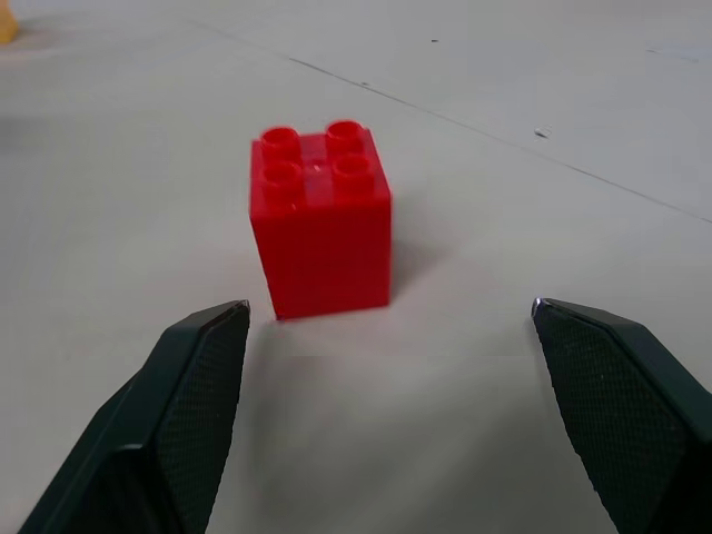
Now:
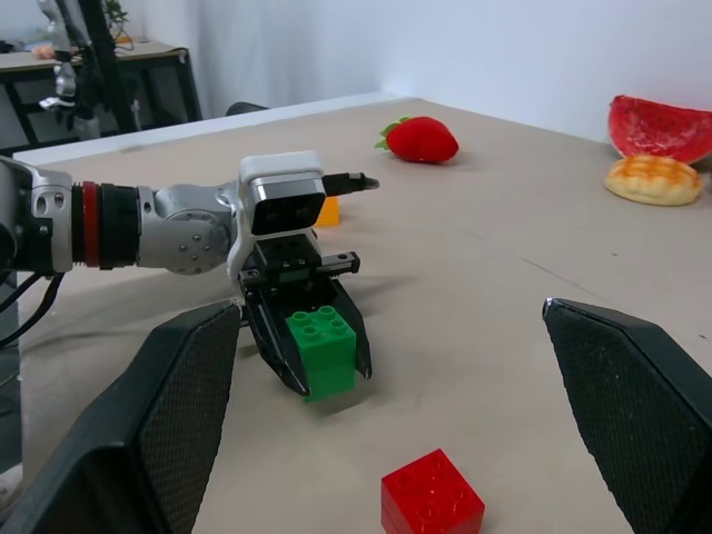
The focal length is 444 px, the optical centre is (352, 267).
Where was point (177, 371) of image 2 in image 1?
on the gripper
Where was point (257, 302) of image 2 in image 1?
out of view
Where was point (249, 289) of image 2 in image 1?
out of view
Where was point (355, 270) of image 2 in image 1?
out of view
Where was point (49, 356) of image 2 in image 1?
out of view
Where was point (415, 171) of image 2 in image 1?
out of view
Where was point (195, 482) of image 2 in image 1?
on the gripper
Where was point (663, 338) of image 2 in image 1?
on the gripper
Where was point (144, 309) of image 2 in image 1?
out of view
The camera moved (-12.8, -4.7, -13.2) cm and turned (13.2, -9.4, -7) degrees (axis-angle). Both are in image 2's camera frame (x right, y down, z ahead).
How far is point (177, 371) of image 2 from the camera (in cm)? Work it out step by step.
In image 1: it moves with the camera, so can't triangulate
Estimated depth ≈ 6.7 cm
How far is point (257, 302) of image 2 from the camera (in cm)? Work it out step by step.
In image 1: out of view, so can't triangulate
Estimated depth ≈ 26.6 cm
